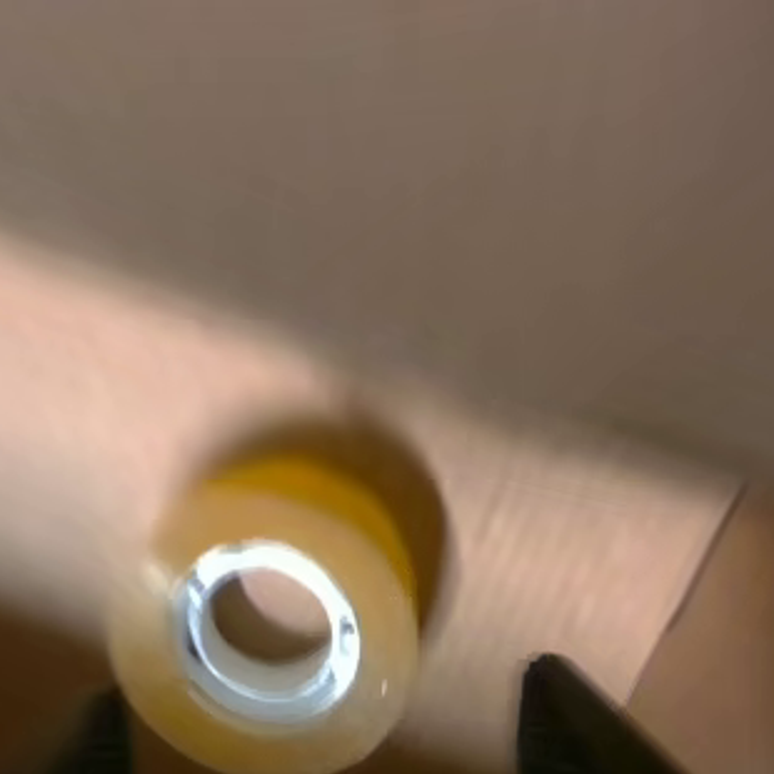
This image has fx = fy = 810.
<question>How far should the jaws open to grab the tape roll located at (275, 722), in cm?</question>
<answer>Just about 5.2 centimetres.</answer>
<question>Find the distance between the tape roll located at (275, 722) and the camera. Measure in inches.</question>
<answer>Around 5.8 inches.</answer>
